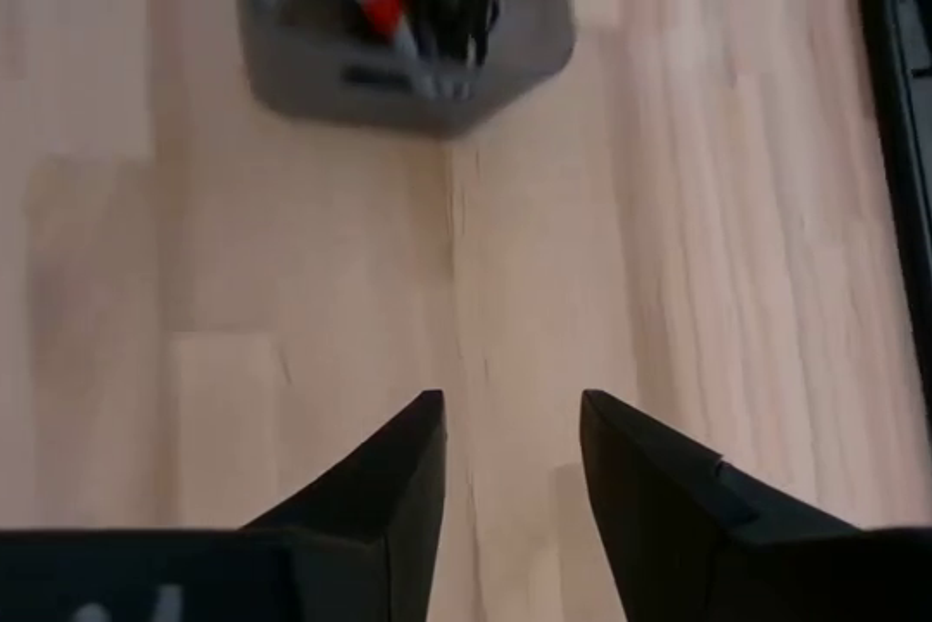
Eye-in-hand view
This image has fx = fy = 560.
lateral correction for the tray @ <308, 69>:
left
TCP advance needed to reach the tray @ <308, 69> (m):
0.15
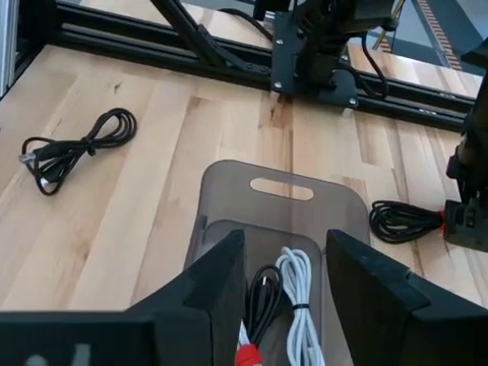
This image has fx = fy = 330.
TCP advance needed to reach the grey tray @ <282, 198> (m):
0.24
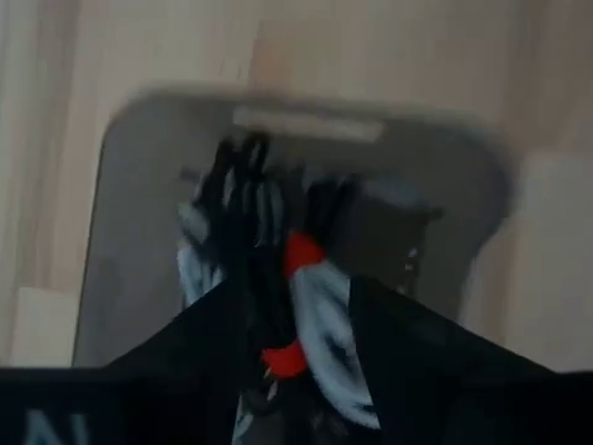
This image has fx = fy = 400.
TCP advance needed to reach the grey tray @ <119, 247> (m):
0.09
